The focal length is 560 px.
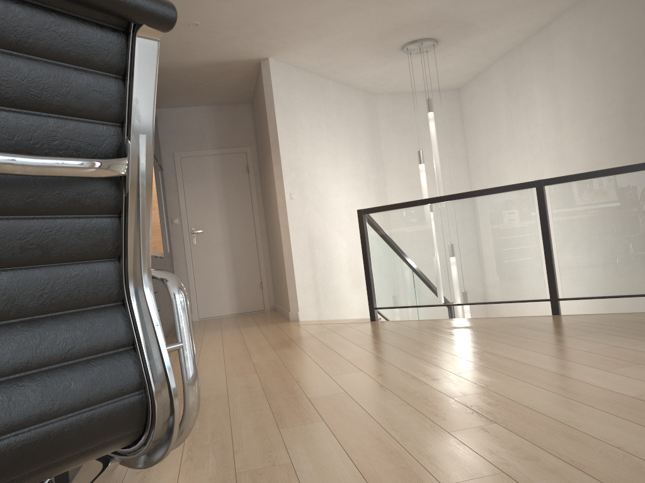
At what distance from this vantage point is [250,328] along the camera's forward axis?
550 centimetres

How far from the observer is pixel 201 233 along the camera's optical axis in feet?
23.1

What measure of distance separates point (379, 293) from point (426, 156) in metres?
3.32

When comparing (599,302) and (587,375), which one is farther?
(599,302)

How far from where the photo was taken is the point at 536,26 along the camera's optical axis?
5723 millimetres

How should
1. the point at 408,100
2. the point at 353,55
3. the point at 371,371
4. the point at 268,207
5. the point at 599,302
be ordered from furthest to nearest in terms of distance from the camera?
1. the point at 408,100
2. the point at 268,207
3. the point at 353,55
4. the point at 599,302
5. the point at 371,371

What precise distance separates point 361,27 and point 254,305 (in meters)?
3.63

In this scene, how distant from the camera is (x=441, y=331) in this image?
3970 millimetres

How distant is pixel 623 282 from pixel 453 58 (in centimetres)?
355

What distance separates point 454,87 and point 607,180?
4.17 meters

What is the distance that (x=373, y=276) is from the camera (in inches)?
198

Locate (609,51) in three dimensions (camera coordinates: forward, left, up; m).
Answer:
(4.91, -2.52, 1.67)

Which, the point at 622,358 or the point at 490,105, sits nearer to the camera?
the point at 622,358

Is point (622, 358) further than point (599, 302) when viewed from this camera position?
No

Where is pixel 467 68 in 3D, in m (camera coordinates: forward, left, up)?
(6.89, -1.78, 2.13)

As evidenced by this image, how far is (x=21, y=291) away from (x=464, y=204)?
4.11 metres

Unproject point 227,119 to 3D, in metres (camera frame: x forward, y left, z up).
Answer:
(7.17, 1.23, 1.56)

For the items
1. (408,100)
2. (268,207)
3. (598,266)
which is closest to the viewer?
(598,266)

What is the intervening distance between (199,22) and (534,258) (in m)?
3.31

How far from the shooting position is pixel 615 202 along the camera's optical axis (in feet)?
12.7

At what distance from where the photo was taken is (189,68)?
574cm

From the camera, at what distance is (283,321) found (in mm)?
5810

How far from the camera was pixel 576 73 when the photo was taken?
5.37m
